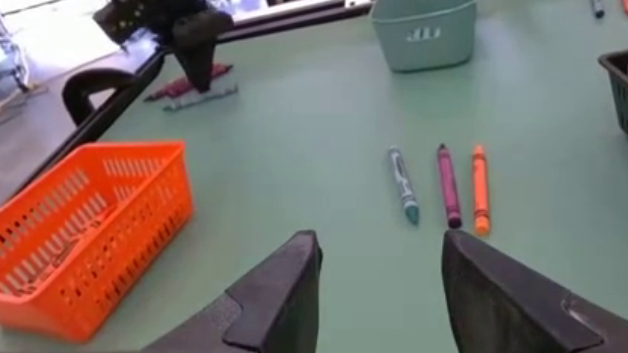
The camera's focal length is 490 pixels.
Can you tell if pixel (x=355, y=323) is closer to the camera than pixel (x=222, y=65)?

Yes.

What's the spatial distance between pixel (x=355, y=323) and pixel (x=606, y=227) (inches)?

5.8 inches.

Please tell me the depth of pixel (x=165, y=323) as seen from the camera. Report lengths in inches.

11.2 inches.

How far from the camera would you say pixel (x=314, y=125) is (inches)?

17.9 inches.

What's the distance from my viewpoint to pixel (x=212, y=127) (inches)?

20.0 inches.

